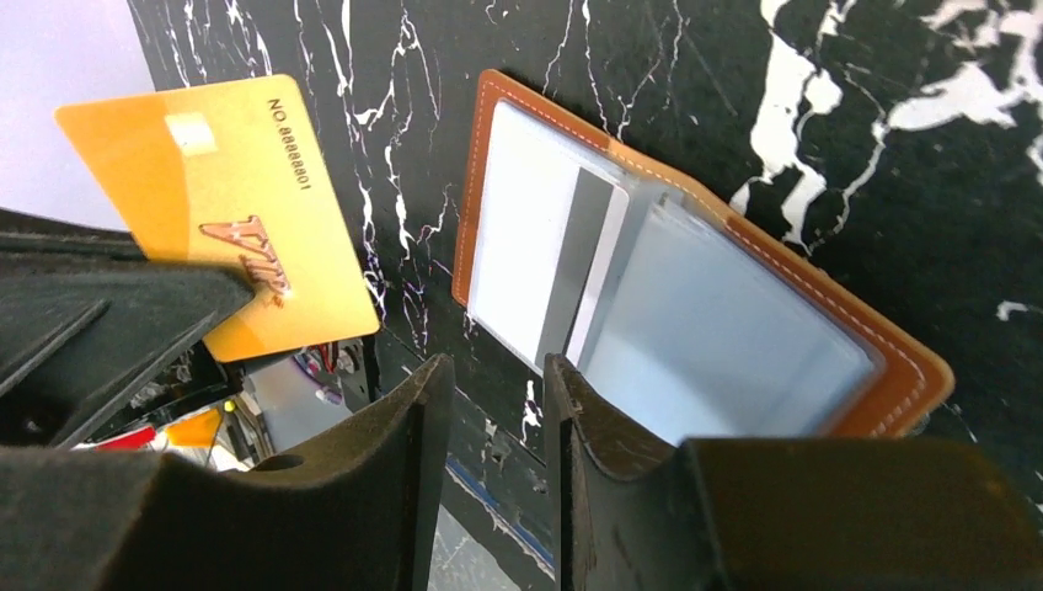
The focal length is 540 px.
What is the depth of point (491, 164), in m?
0.188
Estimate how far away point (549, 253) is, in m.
0.180
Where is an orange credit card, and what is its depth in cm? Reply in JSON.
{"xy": [201, 154], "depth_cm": 13.1}
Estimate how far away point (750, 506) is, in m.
0.032
